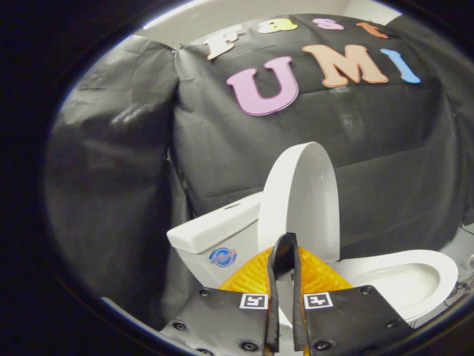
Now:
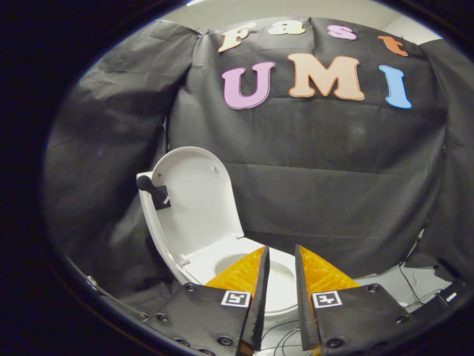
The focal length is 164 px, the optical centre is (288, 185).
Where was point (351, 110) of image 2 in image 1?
[382, 93]
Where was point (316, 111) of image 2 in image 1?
[356, 99]
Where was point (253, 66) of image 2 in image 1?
[266, 64]
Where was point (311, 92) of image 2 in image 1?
[344, 80]
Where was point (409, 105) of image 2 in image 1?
[418, 79]
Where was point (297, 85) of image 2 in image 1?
[328, 76]
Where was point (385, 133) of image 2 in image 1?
[414, 108]
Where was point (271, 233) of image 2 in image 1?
[354, 244]
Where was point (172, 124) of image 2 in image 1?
[181, 154]
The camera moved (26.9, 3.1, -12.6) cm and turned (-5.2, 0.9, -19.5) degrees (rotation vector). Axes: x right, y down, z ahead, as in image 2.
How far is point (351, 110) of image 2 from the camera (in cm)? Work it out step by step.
Same point in image 1: (382, 93)
Lens distortion: too large to triangulate
Depth ≈ 61.4 cm
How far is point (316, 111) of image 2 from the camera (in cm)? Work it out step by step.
Same point in image 1: (356, 99)
Lens distortion: too large to triangulate
Depth ≈ 64.2 cm
